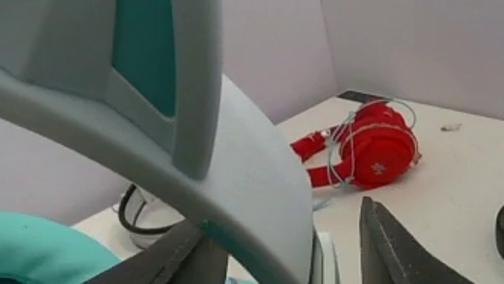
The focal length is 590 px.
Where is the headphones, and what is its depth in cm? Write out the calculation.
Position in the image: (374, 141)
Endpoints: (344, 121), (379, 186)
Size in pixels = sqrt((379 - 344)**2 + (186 - 121)**2) = 74 px
Physical size ~ 9.0 cm
Distance = focal length * physical size / size in pixels = 590 * 9.0 / 74 = 71.8 cm
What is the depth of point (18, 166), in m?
0.757
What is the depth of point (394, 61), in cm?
93.6
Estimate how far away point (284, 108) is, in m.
1.008
